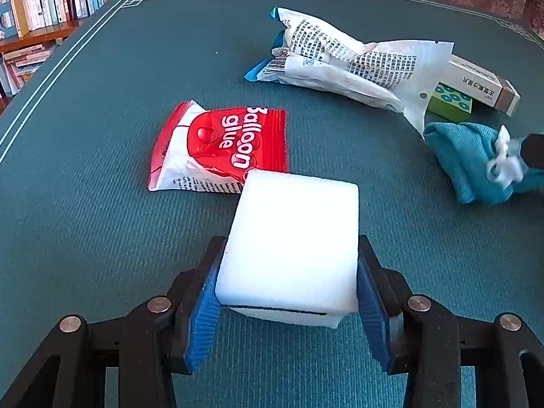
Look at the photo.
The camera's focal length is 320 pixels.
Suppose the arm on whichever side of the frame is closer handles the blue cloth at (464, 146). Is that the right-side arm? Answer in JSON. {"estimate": "yes"}
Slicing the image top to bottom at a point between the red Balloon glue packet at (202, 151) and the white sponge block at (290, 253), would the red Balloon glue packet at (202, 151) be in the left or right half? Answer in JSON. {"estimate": "left"}
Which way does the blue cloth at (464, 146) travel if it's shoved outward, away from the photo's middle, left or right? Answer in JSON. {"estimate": "right"}
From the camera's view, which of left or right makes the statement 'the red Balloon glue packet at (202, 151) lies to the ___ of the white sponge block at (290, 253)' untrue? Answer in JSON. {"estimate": "right"}
